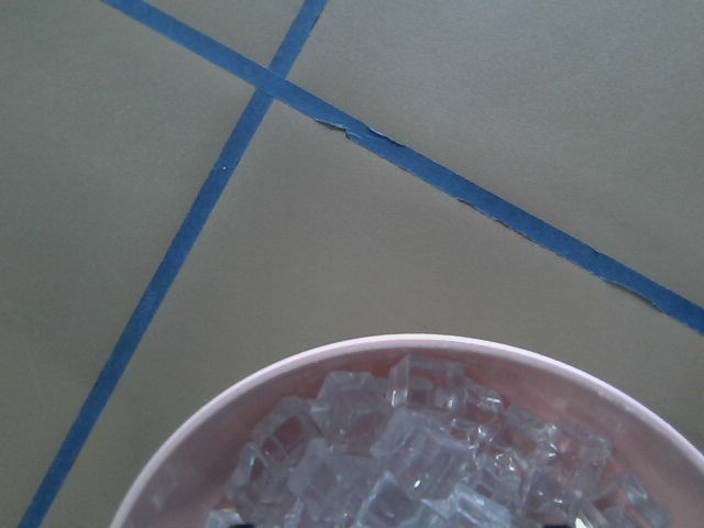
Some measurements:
Prompt: Is the camera more than 60 centimeters away from pixel (x=79, y=382)?
A: Yes B: No
Response: B

Prompt: camera to pixel (x=503, y=470) longer than camera to pixel (x=559, y=209)?
A: Yes B: No
Response: B

Prompt: Could you figure out which of pixel (x=505, y=240) and pixel (x=248, y=473) is farther away?
A: pixel (x=505, y=240) B: pixel (x=248, y=473)
Response: A

